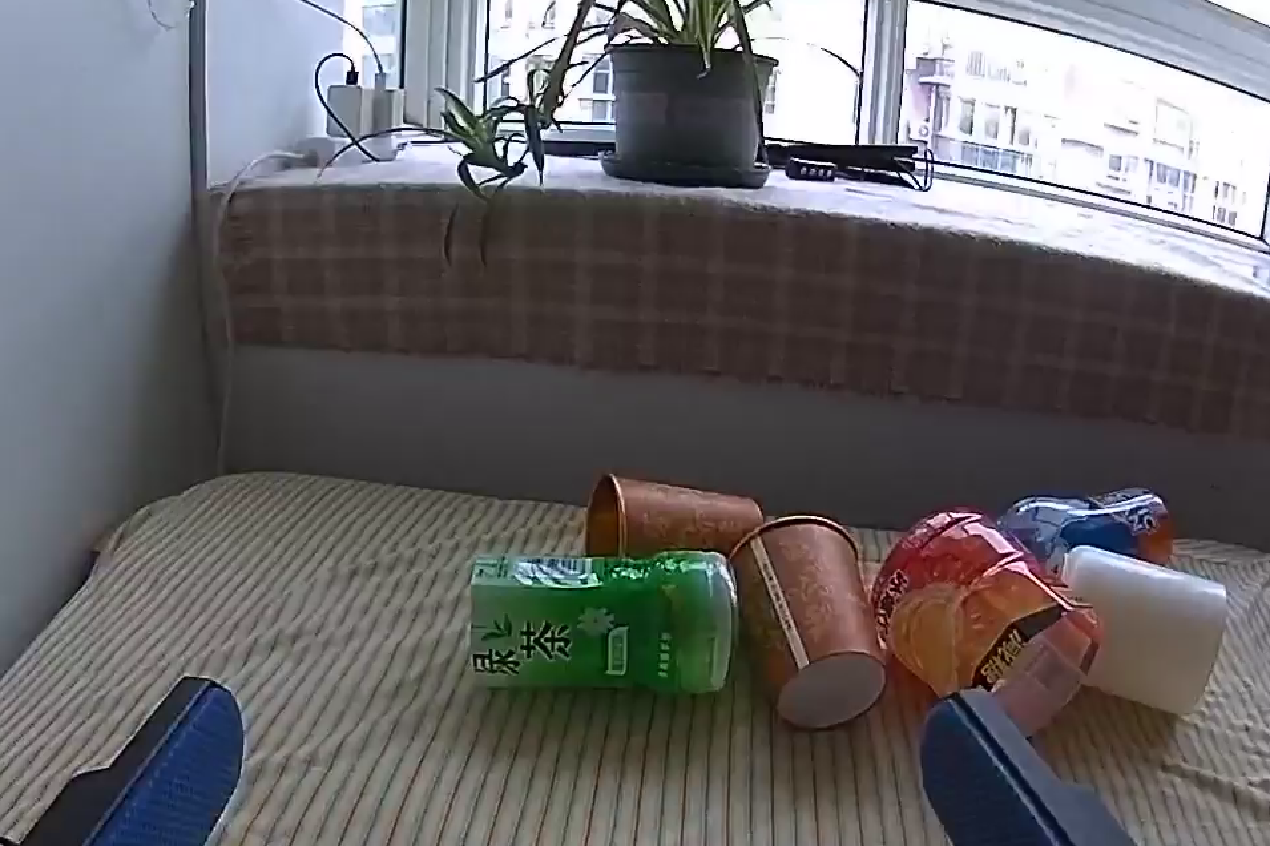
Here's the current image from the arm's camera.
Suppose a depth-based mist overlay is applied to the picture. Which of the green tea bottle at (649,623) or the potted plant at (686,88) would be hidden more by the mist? The potted plant.
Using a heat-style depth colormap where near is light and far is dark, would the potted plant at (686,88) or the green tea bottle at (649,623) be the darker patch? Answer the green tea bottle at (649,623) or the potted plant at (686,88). The potted plant.
